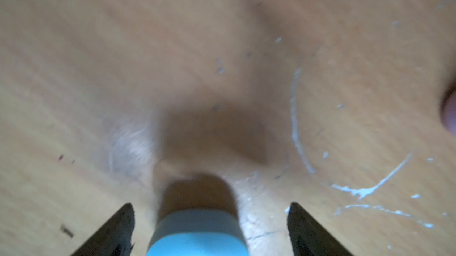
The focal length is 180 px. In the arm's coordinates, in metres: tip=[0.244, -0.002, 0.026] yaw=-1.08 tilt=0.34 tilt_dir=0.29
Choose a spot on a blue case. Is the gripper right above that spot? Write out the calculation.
Blue case: at (195, 241)
Going straight down, the gripper lands at: (204, 188)
Offset right in the image ~ -0.006 m
Offset up in the image ~ -0.014 m
Image right, in the arm's axes = (cos(yaw), sin(yaw)) = (cos(-1.08), sin(-1.08)) = (0.471, -0.882)
Image up, in the arm's axes = (-sin(yaw), cos(yaw)) = (0.882, 0.471)
Move = offset right * image right + offset up * image up = -0.006 * (0.471, -0.882) + (-0.014) * (0.882, 0.471) = (-0.015, -0.001) m
New position = tip + move = (0.244, -0.002) + (-0.015, -0.001) = (0.229, -0.003) m
Length of the move = sqrt((-0.015)**2 + (-0.001)**2) = 0.015 m
Lined up (within 0.02 m)? 0.015 < 0.02, so yes
